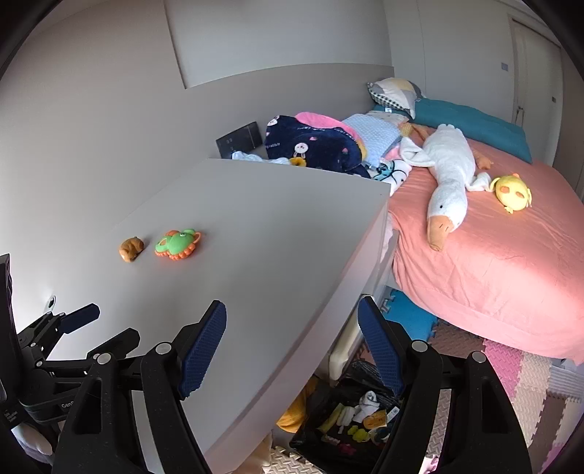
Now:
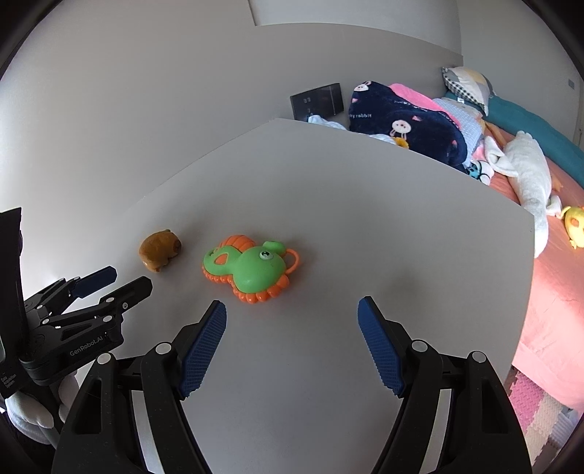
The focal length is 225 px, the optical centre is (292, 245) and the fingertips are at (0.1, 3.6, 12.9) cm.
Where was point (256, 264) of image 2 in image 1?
[178, 239]
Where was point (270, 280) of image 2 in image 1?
[185, 246]
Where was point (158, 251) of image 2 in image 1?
[131, 248]
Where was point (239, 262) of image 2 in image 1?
[171, 241]
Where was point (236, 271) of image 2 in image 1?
[170, 246]
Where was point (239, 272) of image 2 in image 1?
[171, 246]
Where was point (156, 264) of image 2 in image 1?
[130, 255]
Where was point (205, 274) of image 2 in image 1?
[156, 253]
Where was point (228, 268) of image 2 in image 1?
[166, 246]
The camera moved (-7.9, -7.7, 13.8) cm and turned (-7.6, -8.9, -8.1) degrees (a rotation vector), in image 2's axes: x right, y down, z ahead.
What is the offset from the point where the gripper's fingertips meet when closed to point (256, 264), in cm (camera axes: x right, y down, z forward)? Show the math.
Match in image 1: (178, 239)
Lens distortion: small
Corrected for the turn = (178, 239) rotated by (7.6, 8.9, 8.1) degrees = (221, 197)
Parallax in y = 197 - 264 = -67 px
Pixels from centre = 197 - 245 = -48 px
Depth = (focal length × move down - pixels from centre × move ahead) / parallax = (225 × (-7.7) - (-48) × 13.8) / (-67) = (-1732.5 - (-662.4)) / (-67) = -1070.1 / (-67) = 16.0 cm
Right of the camera = (x - centre x) × depth / focal length = (256 - 292) × 16.0 / 225 = -2.6 cm
Down from the camera = (y - centre y) × depth / focal length = (264 - 245) × 16.0 / 225 = 1.4 cm
Offset = (right, down, depth) - fingertips = (-2.6, 1.4, 16.0) - (0.1, 3.6, 12.9) = (-2.7, -2.2, 3.1) cm
Between the fingers? no
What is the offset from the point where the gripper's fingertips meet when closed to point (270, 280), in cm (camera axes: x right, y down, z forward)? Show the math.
Match in image 1: (185, 246)
Lens distortion: small
Corrected for the turn = (185, 246) rotated by (7.6, 8.9, 8.1) degrees = (227, 205)
Parallax in y = 205 - 280 = -75 px
Pixels from centre = 205 - 245 = -40 px
Depth = (focal length × move down - pixels from centre × move ahead) / parallax = (225 × (-7.7) - (-40) × 13.8) / (-75) = (-1732.5 - (-552)) / (-75) = -1180.5 / (-75) = 15.7 cm
Right of the camera = (x - centre x) × depth / focal length = (270 - 292) × 15.7 / 225 = -1.5 cm
Down from the camera = (y - centre y) × depth / focal length = (280 - 245) × 15.7 / 225 = 2.4 cm
Offset = (right, down, depth) - fingertips = (-1.5, 2.4, 15.7) - (0.1, 3.6, 12.9) = (-1.6, -1.2, 2.8) cm
Between the fingers? no
